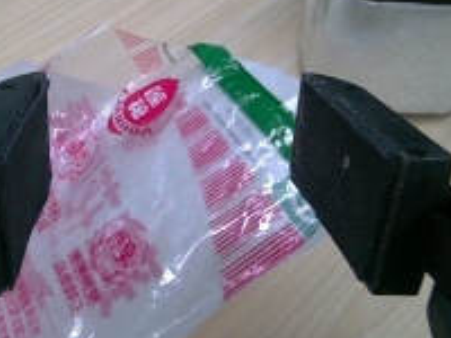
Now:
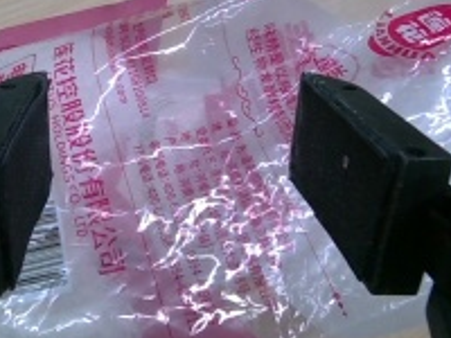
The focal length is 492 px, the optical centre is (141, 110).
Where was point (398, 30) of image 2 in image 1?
[129, 107]
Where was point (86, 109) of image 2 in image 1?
out of view
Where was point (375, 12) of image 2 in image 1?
[119, 90]
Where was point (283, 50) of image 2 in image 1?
hidden
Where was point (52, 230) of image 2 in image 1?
out of view
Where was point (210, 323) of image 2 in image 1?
out of view
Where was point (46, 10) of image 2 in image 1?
out of view
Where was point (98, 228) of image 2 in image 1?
out of view
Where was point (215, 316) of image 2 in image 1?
out of view
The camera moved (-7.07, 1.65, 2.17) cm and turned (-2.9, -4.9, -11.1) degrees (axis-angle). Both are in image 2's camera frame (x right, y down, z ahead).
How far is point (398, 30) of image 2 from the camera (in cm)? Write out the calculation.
In image 1: (129, 107)
Lens distortion: small
Without the rotation = (129, 107) rotated by (2.9, 4.9, 11.1) degrees = (174, 84)
Parallax in x = 174 - 398 = -224 px
Pixels from centre = 174 - 141 = 33 px
Depth = (focal length * move right - pixels from centre * move ahead) / parallax = (492 * (-7.07) - 33 * 2.17) / (-224) = (-3478.44 - 71.61) / (-224) = -3550.05 / (-224) = 15.8 cm
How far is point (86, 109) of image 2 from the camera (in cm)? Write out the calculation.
In image 1: out of view, so can't triangulate
Estimated depth: about 15.8 cm
